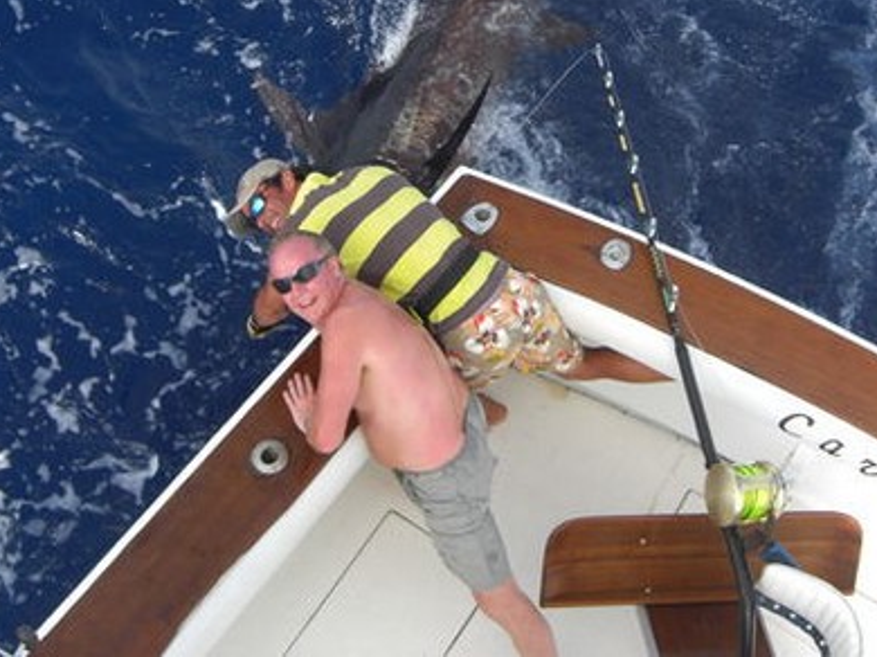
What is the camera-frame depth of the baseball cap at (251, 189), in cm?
460.0
